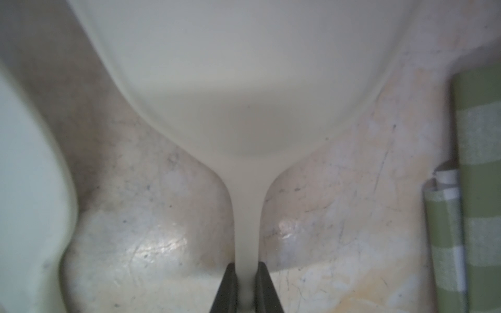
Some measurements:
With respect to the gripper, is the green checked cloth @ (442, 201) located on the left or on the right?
right
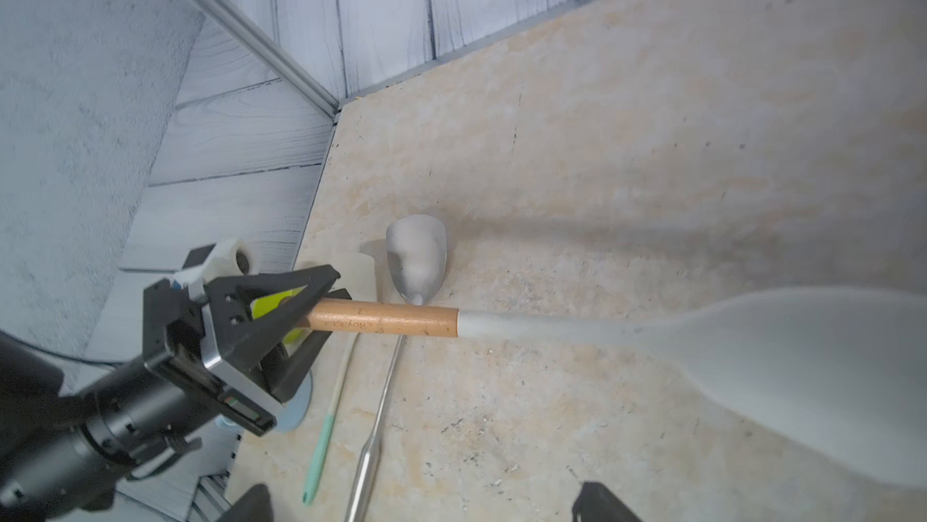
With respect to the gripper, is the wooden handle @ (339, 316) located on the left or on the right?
left
